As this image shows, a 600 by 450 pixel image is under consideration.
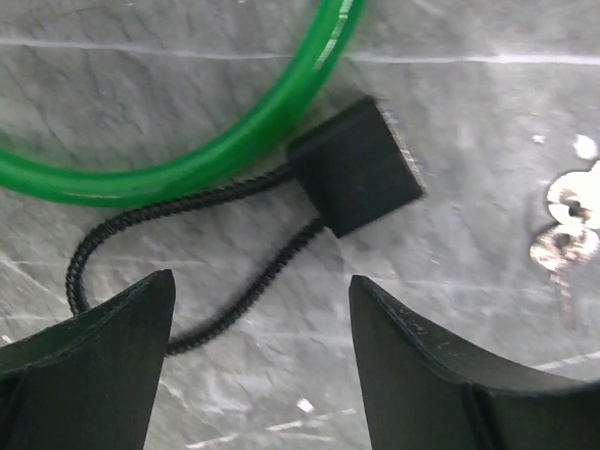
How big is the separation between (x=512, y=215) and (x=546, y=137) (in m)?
0.027

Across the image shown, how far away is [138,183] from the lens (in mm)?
145

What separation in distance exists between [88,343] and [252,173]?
0.081 metres

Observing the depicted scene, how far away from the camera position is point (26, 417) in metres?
0.061

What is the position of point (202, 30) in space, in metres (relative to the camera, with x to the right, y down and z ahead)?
(-0.030, -0.060, 0.135)

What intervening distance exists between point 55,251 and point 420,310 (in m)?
0.141

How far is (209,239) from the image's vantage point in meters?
0.161

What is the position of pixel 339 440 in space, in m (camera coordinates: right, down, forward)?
(0.018, 0.096, 0.196)

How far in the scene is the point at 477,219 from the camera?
15.5 centimetres

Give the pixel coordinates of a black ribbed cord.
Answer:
(186, 204)

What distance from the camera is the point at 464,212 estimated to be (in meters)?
0.154

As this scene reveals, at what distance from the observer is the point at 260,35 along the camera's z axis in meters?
0.135

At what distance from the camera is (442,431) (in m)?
0.067

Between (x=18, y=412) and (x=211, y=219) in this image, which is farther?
(x=211, y=219)

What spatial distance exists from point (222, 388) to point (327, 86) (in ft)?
0.425

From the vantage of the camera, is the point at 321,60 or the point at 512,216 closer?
the point at 321,60

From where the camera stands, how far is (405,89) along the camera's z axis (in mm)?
140
